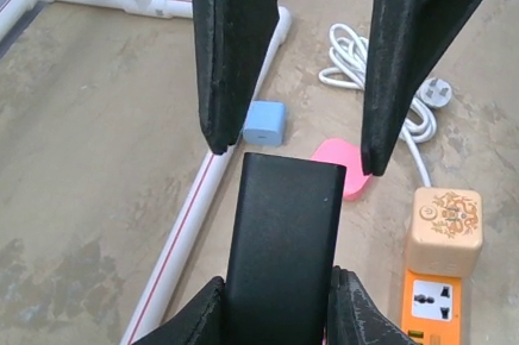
For a loop over y counting down from height-1 in top-left-origin pixel coordinates, which is reached first, the beige square plug block at x=446, y=221 or the round pink socket?
[A] the beige square plug block
[B] the round pink socket
Answer:
A
If you cut the picture in two and binned the half with the round pink socket, which half, left or right, did you bin?
[A] right
[B] left
Answer:
A
If the wrist camera were aimed at the beige square plug block at x=446, y=221, which way should it pan to aim at the round pink socket, left or right?
[A] right
[B] left
Answer:
B
